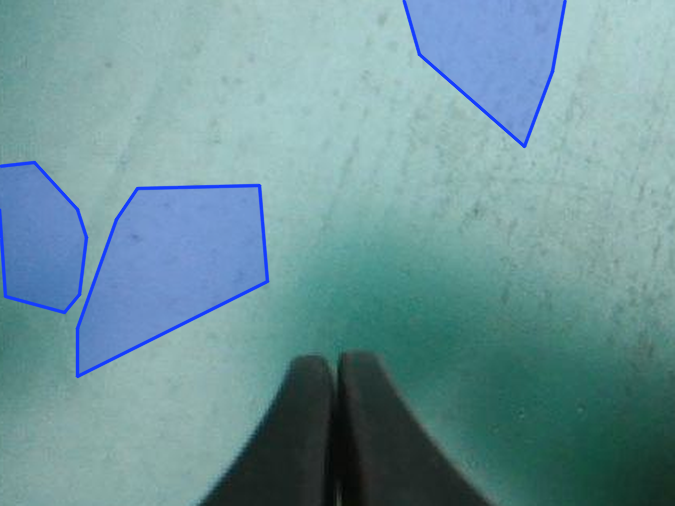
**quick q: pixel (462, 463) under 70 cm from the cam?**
Yes

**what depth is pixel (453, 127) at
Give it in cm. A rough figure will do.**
Roughly 29 cm

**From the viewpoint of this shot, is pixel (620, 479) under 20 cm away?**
No

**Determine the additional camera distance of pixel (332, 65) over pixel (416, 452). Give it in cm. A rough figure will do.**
Roughly 18 cm

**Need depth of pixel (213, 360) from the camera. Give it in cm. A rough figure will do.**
Roughly 25 cm

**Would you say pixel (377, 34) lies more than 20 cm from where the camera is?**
Yes

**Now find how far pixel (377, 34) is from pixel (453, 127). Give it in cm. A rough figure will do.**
Roughly 5 cm

